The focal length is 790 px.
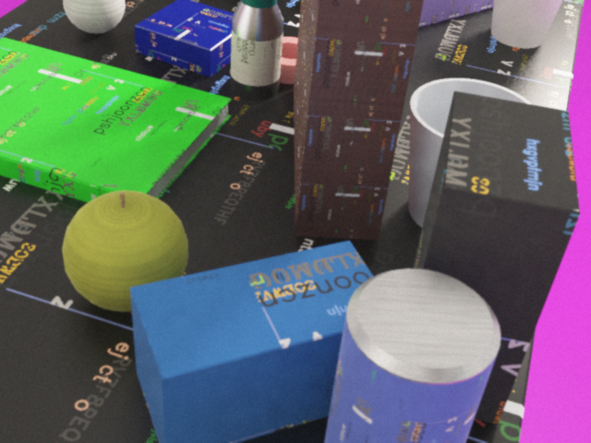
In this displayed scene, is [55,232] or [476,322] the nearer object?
[476,322]

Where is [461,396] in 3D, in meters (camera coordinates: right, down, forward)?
(0.068, 0.071, 0.323)

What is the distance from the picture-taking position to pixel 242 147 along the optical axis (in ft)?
2.090

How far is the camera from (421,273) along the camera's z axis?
356mm

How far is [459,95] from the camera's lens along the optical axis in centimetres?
41.8

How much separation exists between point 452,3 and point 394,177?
0.310 m

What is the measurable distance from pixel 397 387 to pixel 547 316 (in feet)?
4.240

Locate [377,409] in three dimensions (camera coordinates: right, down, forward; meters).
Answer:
(0.034, 0.079, 0.332)

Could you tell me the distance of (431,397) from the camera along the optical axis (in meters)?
0.318

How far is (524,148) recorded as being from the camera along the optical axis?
1.258 ft

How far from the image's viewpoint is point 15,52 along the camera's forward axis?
692 mm

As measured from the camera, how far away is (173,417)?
0.387 meters

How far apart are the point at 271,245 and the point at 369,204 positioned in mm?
73

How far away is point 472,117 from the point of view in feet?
1.318

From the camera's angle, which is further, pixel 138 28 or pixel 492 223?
pixel 138 28

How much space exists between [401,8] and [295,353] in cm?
20.3

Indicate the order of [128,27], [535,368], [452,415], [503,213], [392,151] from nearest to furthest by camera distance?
[452,415] < [503,213] < [392,151] < [128,27] < [535,368]
